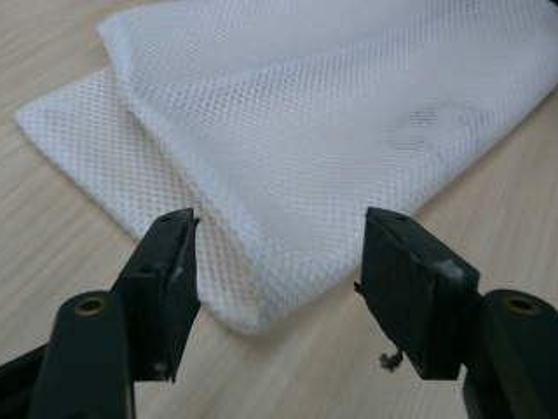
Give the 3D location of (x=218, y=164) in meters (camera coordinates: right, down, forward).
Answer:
(-0.030, -0.022, 0.185)

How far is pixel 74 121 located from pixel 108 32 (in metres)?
0.068

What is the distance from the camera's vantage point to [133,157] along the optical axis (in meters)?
0.188

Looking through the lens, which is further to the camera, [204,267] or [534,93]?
[534,93]

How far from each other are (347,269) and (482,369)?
10.0cm

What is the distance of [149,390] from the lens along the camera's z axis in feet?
0.447

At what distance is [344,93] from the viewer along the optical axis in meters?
0.240

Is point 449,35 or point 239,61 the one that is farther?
point 449,35

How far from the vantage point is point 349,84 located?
0.245 meters

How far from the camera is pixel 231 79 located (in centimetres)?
22.3

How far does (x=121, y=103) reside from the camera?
201 mm

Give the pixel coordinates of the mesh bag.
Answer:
(333,112)

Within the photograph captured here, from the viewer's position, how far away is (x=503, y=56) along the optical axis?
0.898 ft

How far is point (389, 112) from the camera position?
237 mm

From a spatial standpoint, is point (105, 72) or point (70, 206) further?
point (105, 72)

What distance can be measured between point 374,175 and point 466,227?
0.200 feet

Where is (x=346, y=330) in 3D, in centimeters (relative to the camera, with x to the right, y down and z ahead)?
(2.8, 5.2, 16.4)

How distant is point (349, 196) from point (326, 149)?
1.46 inches
